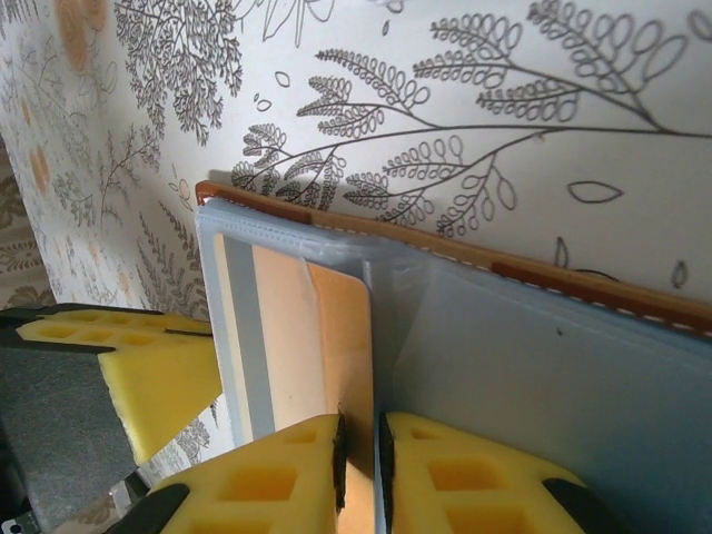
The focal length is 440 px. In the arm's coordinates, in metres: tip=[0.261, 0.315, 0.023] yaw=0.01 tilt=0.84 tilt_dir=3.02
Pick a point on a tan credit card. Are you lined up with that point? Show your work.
Tan credit card: pixel (323, 334)
Where the gripper would land if lowered straight down: (364, 432)
Gap right in the image ≈ -0.011 m
Gap up in the image ≈ 0.020 m
Image right, in the arm's axes = (cos(yaw), sin(yaw)) = (cos(0.01), sin(0.01)) = (1.000, 0.010)
Image up, in the arm's axes = (-sin(yaw), cos(yaw)) = (-0.010, 1.000)
Move = gap right × image right + gap up × image up = -0.011 × (1.000, 0.010) + 0.020 × (-0.010, 1.000) = (-0.011, 0.020) m
Goal = tip + move = (0.261, 0.315) + (-0.011, 0.020) = (0.250, 0.335) m
Length of the move = √((-0.011)² + 0.020²) = 0.023 m
Lined up (within 0.02 m)? 0.023 ≥ 0.02, so no
